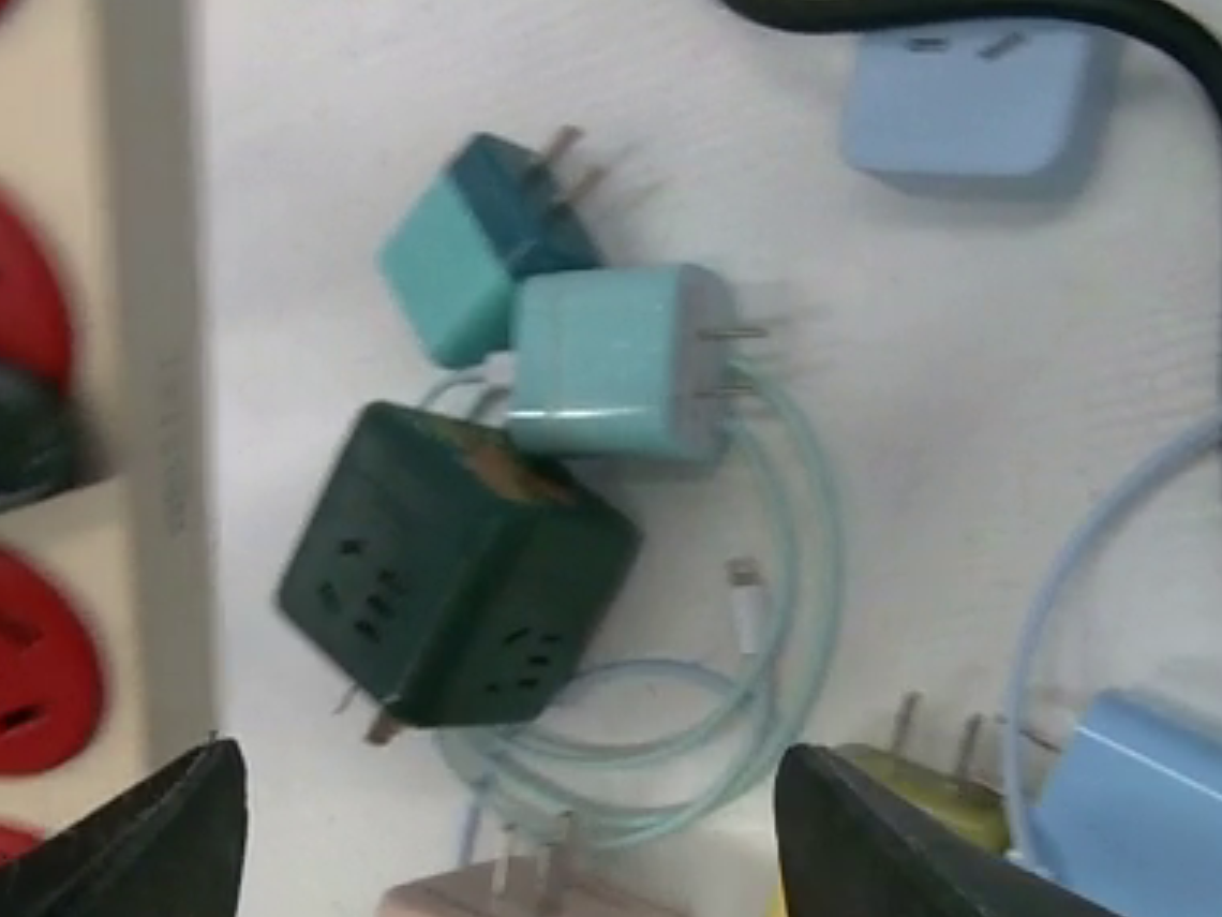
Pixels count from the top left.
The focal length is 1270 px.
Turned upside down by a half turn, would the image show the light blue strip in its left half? yes
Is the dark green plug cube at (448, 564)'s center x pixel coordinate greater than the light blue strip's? no
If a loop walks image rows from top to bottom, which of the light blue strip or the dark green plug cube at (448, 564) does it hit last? the dark green plug cube
